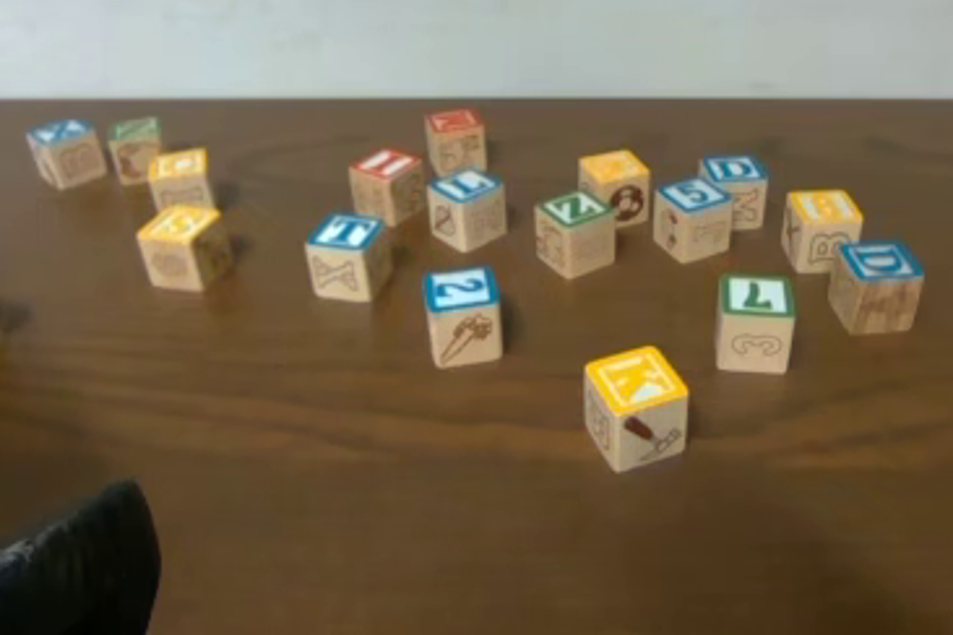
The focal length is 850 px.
Of the wooden cube at [634, 383] and the yellow-faced cube at [824, 217], how many sit further left in the photo than the yellow-faced cube at [824, 217]: none or one?
Answer:
One.
If the photo is cropped starting at the lower edge, would the yellow-faced cube at [824, 217] be removed before the wooden cube at [634, 383]?
Answer:
No.
Is pulling the yellow-faced cube at [824, 217] to the right in the photo a way to move it away from the wooden cube at [634, 383]?
Answer:
Yes.
